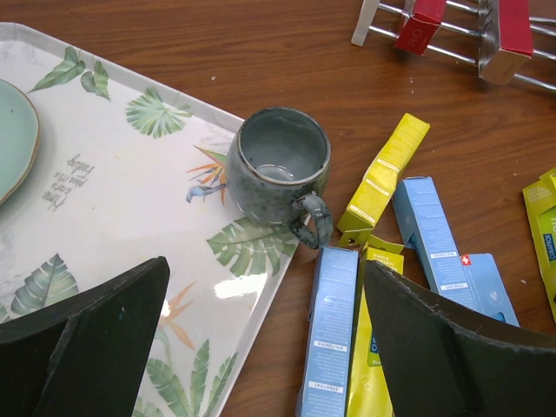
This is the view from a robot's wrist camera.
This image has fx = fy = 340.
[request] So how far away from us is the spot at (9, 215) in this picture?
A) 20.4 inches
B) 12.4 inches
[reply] B)
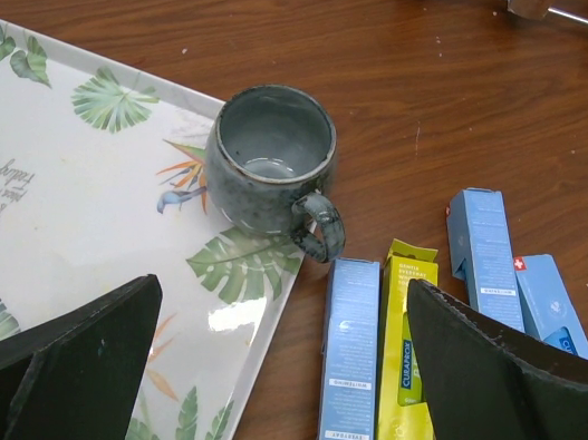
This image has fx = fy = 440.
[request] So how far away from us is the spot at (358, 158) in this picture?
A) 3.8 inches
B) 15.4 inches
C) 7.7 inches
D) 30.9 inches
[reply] B)
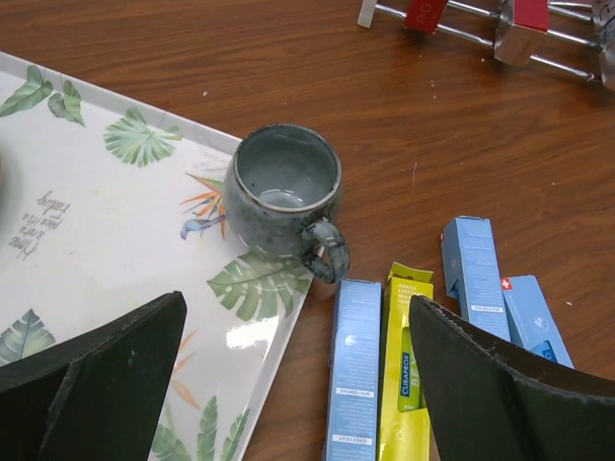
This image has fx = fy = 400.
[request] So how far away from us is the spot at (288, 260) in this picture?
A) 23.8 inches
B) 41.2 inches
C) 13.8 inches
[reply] C)
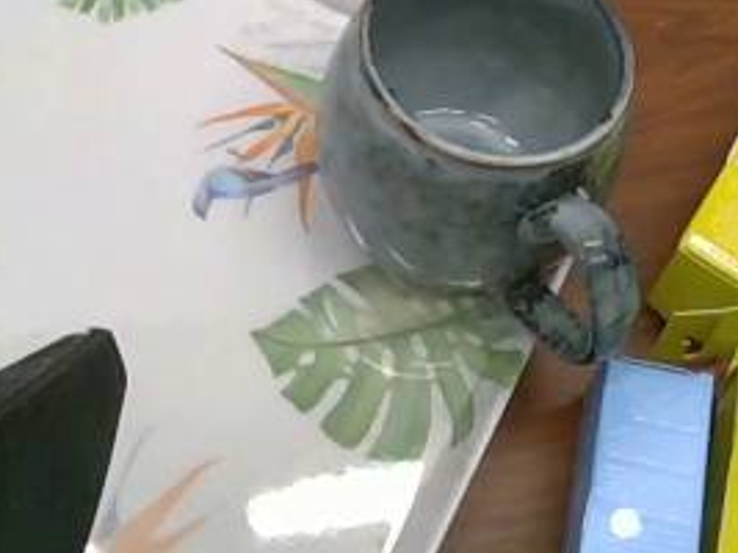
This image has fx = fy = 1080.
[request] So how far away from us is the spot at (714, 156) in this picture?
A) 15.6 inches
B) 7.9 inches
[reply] A)
